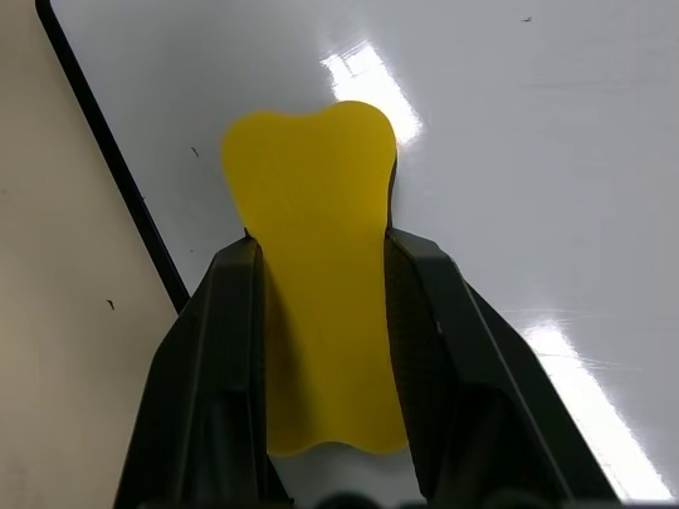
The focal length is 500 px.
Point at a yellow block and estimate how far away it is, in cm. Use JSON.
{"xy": [308, 176], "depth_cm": 9.9}
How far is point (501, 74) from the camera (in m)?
0.112
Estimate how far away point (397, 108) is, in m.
0.115
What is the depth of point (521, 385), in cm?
6.2
